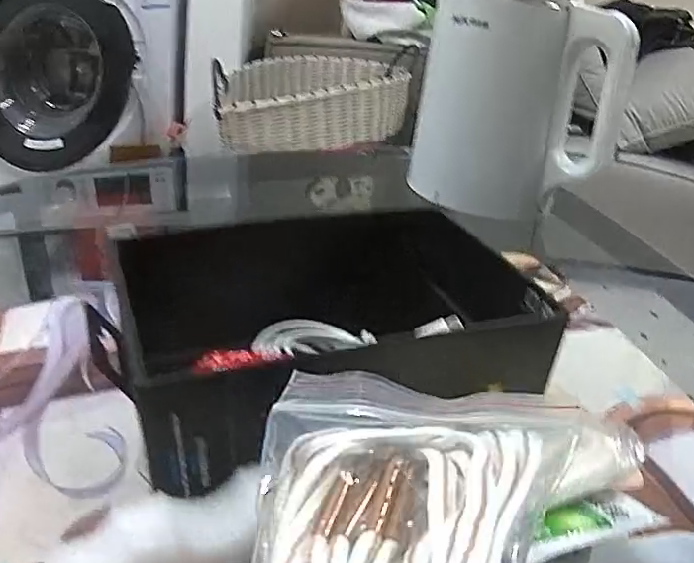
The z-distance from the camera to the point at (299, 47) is 1.58 meters.
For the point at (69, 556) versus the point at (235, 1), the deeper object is the point at (235, 1).
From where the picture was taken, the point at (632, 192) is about 1.36 meters away.
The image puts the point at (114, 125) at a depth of 1.31 meters.
